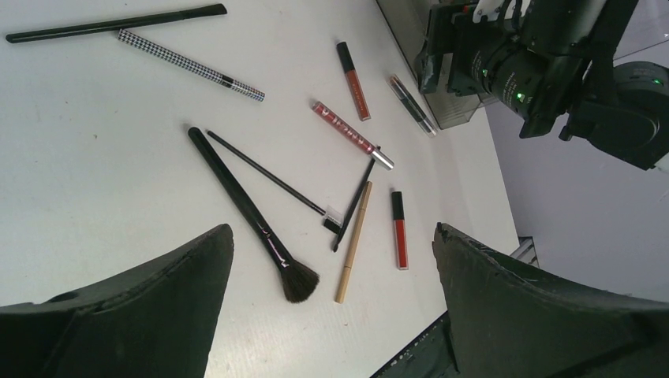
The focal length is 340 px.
The scene depth at point (108, 282) is 85 millimetres.
Compared with point (185, 205), point (569, 194) is farther from the lens by 416 millimetres.
The distance from the tan pencil at (353, 244) to the brush at (248, 209) is 141 millimetres.
The camera sees the brush at (248, 209) at a depth of 308 millimetres.
